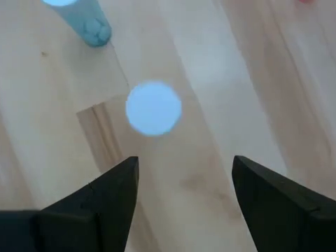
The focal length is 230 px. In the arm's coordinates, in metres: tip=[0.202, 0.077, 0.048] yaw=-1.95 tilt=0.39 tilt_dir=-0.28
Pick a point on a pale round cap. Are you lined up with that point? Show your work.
Pale round cap: pixel (154, 107)
Going straight down, the gripper lands at: (184, 155)
Error right in the image ≈ -0.016 m
Error up in the image ≈ 0.028 m
Image right, in the arm's axes = (cos(yaw), sin(yaw)) = (cos(-1.95), sin(-1.95)) = (-0.370, -0.929)
Image up, in the arm's axes = (-sin(yaw), cos(yaw)) = (0.929, -0.370)
Move = error right × image right + error up × image up = -0.016 × (-0.370, -0.929) + 0.028 × (0.929, -0.370) = (0.032, 0.005) m
Goal = tip + move = (0.202, 0.077) + (0.032, 0.005) = (0.234, 0.082) m
Length of the move = √(0.032² + 0.005²) = 0.032 m
Lined up (within 0.02 m)? 0.032 ≥ 0.02, so no
